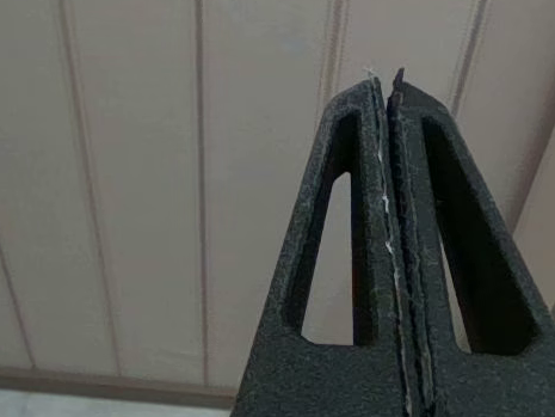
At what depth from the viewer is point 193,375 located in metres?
1.17

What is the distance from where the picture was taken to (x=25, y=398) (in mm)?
1266

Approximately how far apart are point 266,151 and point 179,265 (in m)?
0.24

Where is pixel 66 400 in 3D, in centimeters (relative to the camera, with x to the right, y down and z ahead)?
(-32.8, 29.8, 126.5)

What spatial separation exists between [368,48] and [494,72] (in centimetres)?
11.3

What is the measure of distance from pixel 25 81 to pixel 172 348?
0.49 m

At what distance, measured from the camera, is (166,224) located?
0.90 metres

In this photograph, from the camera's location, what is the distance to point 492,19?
2.051ft

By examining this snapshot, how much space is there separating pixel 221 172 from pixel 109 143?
0.12m

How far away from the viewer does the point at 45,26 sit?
705 millimetres

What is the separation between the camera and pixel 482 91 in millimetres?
684

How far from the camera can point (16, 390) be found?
127.5 centimetres

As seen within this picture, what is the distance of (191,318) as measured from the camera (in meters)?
1.05

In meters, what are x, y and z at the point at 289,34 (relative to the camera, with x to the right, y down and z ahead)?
(0.011, -0.152, 0.668)

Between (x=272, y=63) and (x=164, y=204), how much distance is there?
9.80 inches

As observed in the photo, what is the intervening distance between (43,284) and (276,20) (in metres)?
0.55

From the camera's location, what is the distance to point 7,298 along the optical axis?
1.07m

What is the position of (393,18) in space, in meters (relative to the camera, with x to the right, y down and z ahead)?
(0.098, -0.160, 0.641)
